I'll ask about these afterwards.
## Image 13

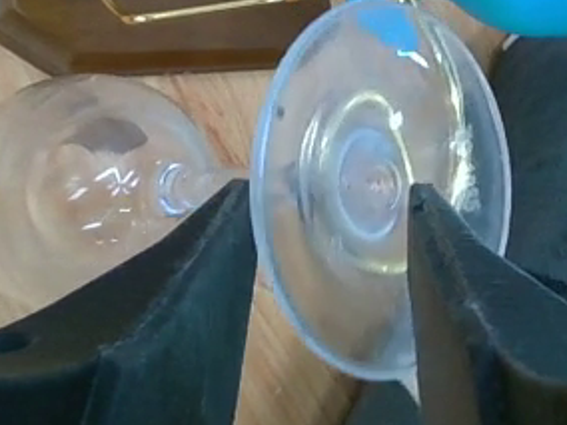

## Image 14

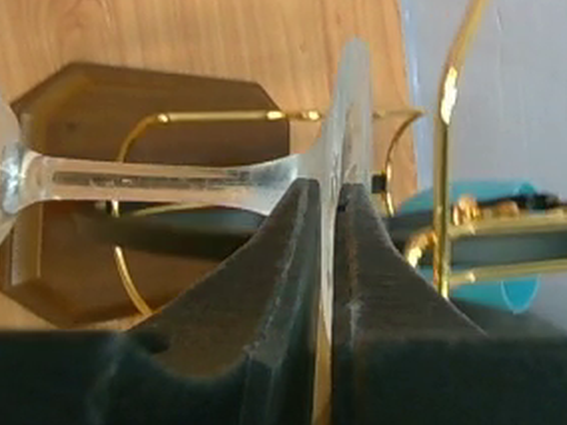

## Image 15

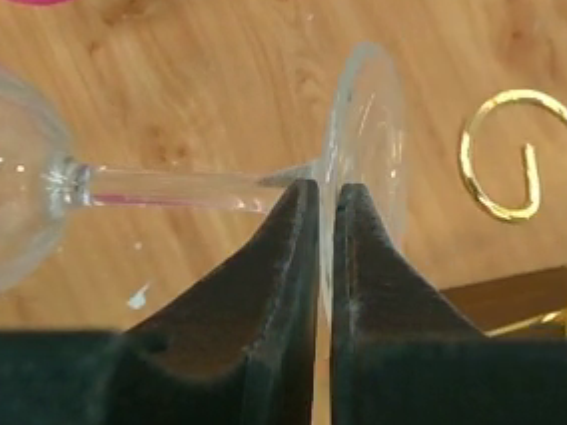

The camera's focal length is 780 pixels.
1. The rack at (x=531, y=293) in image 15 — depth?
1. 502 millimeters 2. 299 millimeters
1
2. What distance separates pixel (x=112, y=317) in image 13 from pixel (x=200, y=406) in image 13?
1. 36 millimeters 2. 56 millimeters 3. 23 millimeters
3
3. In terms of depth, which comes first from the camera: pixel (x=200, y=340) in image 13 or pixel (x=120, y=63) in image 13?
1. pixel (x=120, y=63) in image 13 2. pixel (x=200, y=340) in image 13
2
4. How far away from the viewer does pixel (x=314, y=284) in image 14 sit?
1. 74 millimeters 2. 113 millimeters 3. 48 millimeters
2
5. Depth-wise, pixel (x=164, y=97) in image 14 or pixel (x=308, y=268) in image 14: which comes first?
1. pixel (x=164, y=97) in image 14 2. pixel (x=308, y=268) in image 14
2
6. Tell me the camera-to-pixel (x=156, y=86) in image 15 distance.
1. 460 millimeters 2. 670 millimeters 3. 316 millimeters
1
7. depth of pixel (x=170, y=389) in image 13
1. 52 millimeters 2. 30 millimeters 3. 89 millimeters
3
